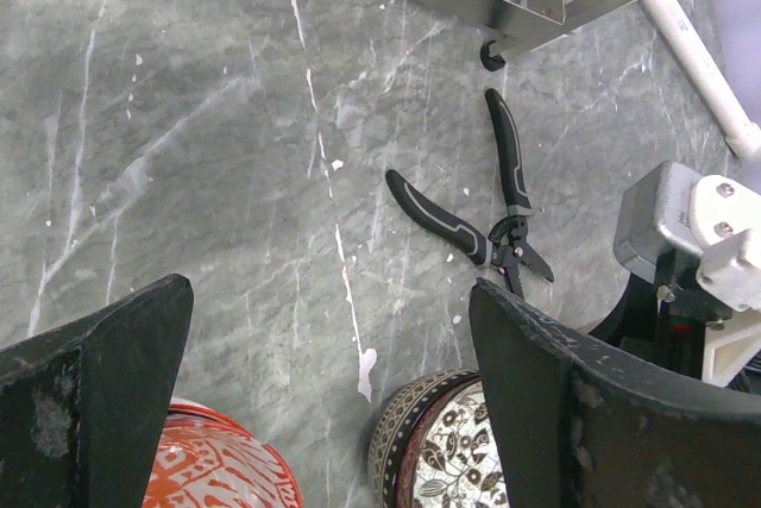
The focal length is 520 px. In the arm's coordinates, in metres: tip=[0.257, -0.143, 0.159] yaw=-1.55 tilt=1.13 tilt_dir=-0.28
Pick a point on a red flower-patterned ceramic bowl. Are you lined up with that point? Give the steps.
Red flower-patterned ceramic bowl: pixel (215, 469)
Spot straight below the gripper: (190, 294)
Error right in the picture: about 0.000 m
Error up in the picture: about -0.076 m
Picture right, in the arm's axes = (cos(yaw), sin(yaw)) = (cos(-1.55), sin(-1.55)) = (0.021, -1.000)
Picture up, in the arm's axes = (-sin(yaw), cos(yaw)) = (1.000, 0.021)
Move = error right * picture right + error up * picture up = 0.000 * (0.021, -1.000) + (-0.076) * (1.000, 0.021) = (-0.076, -0.002) m
Goal = tip + move = (0.257, -0.143) + (-0.076, -0.002) = (0.181, -0.145) m
Distance to move = sqrt((-0.076)^2 + (-0.002)^2) = 0.076 m
Lined up (within 0.02 m)? 0.076 >= 0.02, so no
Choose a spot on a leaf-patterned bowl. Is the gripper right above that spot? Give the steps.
Leaf-patterned bowl: pixel (422, 397)
Spot straight below the gripper: (190, 294)
Error right in the picture: about 0.119 m
Error up in the picture: about -0.056 m
Picture right, in the arm's axes = (cos(yaw), sin(yaw)) = (cos(-1.55), sin(-1.55)) = (0.021, -1.000)
Picture up, in the arm's axes = (-sin(yaw), cos(yaw)) = (1.000, 0.021)
Move = error right * picture right + error up * picture up = 0.119 * (0.021, -1.000) + (-0.056) * (1.000, 0.021) = (-0.054, -0.120) m
Goal = tip + move = (0.257, -0.143) + (-0.054, -0.120) = (0.203, -0.263) m
Distance to move = sqrt((-0.054)^2 + (-0.120)^2) = 0.132 m
Lined up (within 0.02 m)? 0.132 >= 0.02, so no
